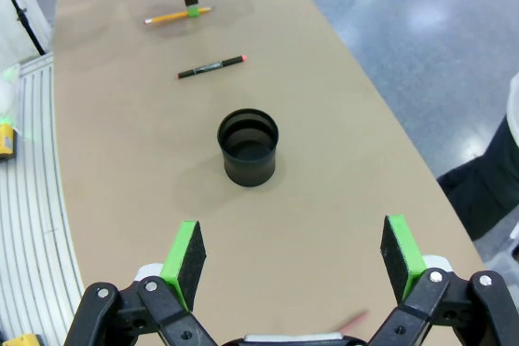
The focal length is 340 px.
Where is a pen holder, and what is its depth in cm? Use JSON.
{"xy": [248, 131], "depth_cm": 51.7}
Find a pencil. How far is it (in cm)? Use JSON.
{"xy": [171, 17], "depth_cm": 68.0}
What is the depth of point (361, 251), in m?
0.48
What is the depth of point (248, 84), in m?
0.61
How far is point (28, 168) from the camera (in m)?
0.63
